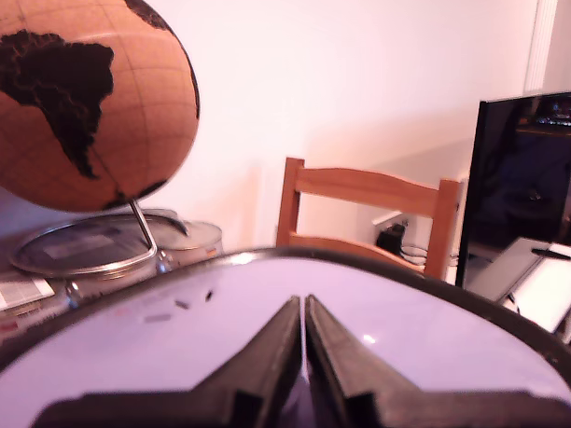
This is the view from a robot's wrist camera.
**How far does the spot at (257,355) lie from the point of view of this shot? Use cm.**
roughly 9.3 centimeters

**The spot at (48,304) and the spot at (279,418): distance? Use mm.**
roughly 387 millimeters

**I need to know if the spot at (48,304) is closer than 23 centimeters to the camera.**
no

